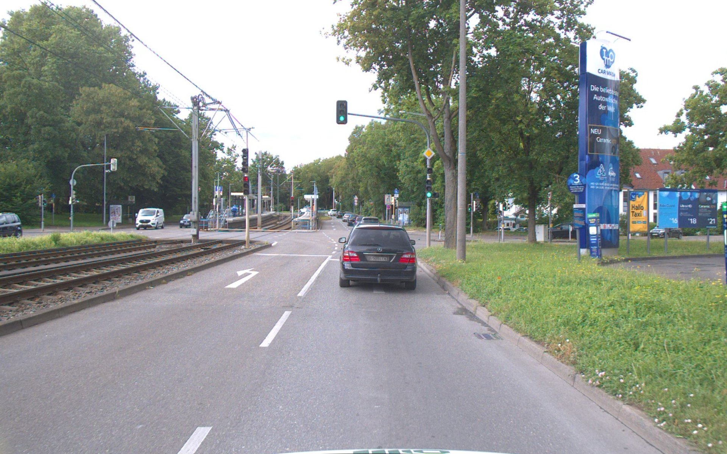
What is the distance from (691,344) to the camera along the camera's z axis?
5.89 meters

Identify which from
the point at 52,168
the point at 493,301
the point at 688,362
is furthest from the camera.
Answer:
the point at 52,168

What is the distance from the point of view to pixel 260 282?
14694mm

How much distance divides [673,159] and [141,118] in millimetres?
62931

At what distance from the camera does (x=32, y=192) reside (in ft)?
187

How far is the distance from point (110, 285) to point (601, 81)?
17596 millimetres

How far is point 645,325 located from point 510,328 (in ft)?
7.21

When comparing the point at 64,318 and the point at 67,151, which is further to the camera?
the point at 67,151

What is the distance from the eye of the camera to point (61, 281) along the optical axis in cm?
1359

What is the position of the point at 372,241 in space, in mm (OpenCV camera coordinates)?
(70, 369, 13210)

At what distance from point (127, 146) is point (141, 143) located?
6.03 feet

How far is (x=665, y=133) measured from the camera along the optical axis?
116ft

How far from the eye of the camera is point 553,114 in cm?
2613

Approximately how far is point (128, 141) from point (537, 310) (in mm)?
72704

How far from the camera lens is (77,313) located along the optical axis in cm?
949

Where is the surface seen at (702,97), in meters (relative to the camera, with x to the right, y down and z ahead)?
(16.93, -6.12, 31.04)

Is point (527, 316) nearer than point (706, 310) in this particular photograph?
No

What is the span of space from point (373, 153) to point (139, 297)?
65.5 metres

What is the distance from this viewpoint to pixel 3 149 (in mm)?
64868

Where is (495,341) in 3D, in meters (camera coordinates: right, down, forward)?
(1.70, 1.52, 8.24)

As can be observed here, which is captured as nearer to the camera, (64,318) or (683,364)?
(683,364)

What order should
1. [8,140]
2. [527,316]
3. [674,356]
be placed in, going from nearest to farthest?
[674,356] → [527,316] → [8,140]

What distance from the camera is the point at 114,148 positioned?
74.3m
